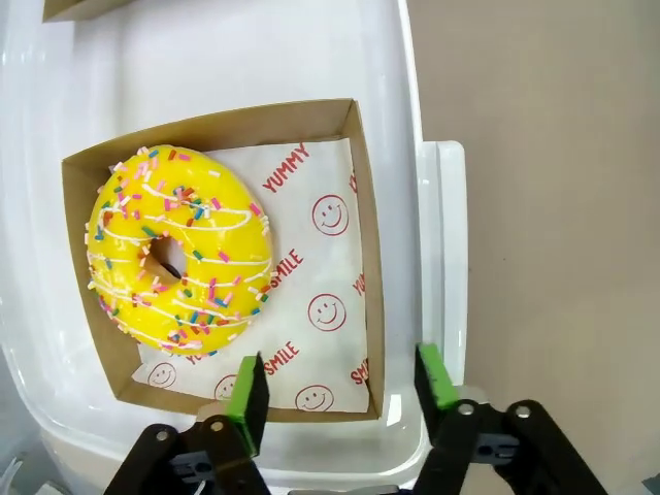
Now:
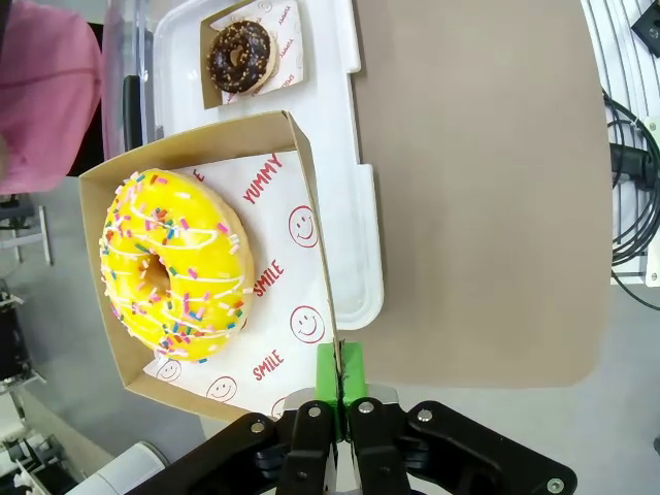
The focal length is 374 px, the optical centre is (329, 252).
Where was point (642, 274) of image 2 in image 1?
out of view
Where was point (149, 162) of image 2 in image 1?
moved
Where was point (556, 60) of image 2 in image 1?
out of view
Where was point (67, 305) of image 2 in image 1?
out of view
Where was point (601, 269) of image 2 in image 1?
out of view
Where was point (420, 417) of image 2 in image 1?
on the gripper
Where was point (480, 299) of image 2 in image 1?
[601, 401]
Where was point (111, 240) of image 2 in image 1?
moved
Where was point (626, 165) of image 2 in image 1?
out of view
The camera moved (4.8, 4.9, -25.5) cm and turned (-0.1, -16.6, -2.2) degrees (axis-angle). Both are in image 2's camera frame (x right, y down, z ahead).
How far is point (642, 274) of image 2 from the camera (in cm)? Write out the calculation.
Same point in image 1: out of view, so can't triangulate
Estimated depth ≈ 38.6 cm
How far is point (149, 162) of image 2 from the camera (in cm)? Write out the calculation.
Same point in image 1: it moved, so can't triangulate
Estimated depth ≈ 17.9 cm
